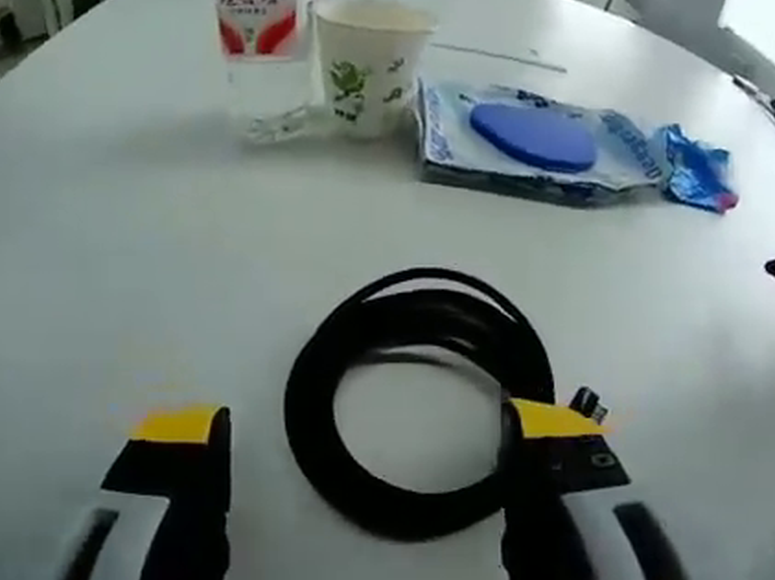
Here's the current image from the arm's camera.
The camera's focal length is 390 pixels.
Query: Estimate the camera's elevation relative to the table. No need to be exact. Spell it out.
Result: Fifteen centimetres
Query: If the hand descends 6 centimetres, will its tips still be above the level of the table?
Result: No
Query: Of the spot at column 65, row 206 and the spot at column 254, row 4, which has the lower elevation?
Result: The spot at column 65, row 206
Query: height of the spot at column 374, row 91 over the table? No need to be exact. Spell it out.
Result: Four centimetres
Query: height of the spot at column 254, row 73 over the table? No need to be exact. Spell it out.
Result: Five centimetres
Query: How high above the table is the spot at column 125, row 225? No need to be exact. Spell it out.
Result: Zero centimetres
